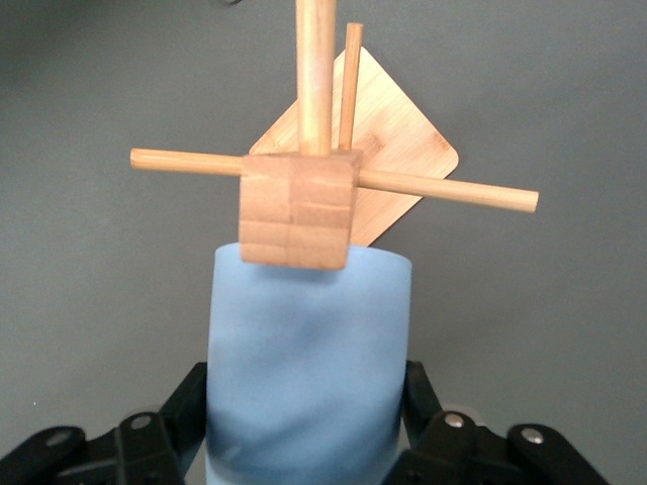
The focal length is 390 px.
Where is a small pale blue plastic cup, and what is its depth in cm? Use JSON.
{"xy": [308, 344], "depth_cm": 11.4}
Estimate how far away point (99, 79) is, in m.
0.417
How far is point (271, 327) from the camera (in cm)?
11.4
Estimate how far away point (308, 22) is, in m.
0.094
